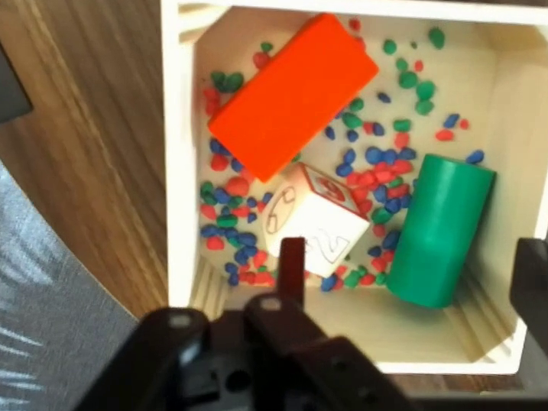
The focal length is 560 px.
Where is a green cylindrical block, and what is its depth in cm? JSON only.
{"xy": [442, 231], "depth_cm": 23.1}
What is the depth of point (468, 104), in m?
0.239
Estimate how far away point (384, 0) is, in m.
0.172
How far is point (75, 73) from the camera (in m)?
0.226
